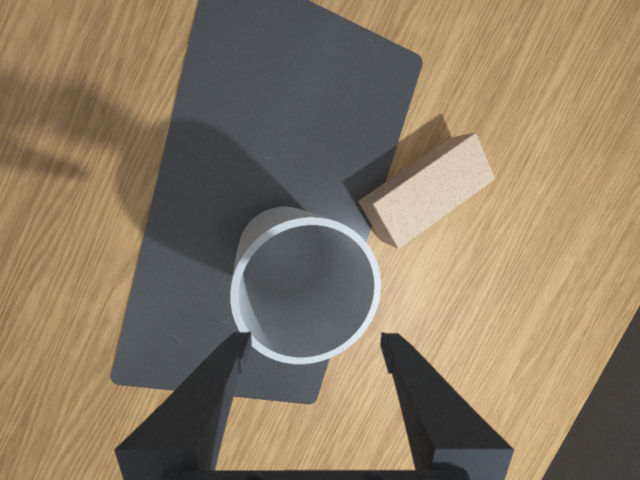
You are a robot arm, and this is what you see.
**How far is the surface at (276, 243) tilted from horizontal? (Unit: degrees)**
0

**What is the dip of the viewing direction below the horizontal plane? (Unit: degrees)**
73

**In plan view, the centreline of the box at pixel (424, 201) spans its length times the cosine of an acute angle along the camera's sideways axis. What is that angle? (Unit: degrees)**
33

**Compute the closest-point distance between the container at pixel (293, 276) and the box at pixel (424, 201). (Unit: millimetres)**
48

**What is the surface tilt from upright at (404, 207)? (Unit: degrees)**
90

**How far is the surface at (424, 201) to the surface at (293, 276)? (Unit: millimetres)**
155

